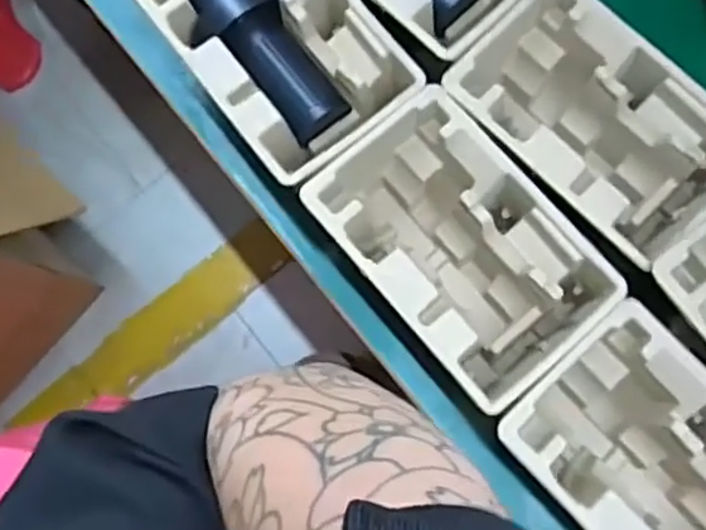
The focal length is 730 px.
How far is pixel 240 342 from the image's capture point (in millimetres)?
1413

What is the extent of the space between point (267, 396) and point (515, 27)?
0.495 meters

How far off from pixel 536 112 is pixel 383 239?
0.184 m

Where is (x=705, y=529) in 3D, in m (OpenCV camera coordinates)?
(0.281, 0.209, 0.571)

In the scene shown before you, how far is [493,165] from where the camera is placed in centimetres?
56.3

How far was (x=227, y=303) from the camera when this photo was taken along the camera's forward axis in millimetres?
1432

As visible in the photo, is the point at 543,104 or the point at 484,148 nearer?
the point at 484,148

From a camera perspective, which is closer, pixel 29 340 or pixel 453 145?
pixel 453 145

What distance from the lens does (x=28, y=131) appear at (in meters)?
1.642

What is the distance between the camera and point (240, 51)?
620 mm

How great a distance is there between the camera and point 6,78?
154.5cm

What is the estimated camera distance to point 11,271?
1.115 metres

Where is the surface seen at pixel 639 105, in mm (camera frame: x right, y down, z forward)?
(243, -136, 598)

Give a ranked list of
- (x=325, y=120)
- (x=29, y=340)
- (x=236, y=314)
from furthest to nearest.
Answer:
1. (x=236, y=314)
2. (x=29, y=340)
3. (x=325, y=120)

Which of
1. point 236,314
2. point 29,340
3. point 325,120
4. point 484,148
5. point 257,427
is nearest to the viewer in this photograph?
point 257,427

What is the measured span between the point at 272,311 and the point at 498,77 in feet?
2.794

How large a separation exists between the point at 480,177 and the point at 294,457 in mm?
403

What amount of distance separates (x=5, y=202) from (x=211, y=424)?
103.8 cm

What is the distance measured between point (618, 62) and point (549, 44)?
7.1cm

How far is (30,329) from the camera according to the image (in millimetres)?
1176

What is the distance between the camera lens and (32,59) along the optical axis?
1558 millimetres

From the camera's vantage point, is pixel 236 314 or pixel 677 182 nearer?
pixel 677 182

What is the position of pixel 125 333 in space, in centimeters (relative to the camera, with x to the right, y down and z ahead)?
(-42.4, 12.6, 143.5)
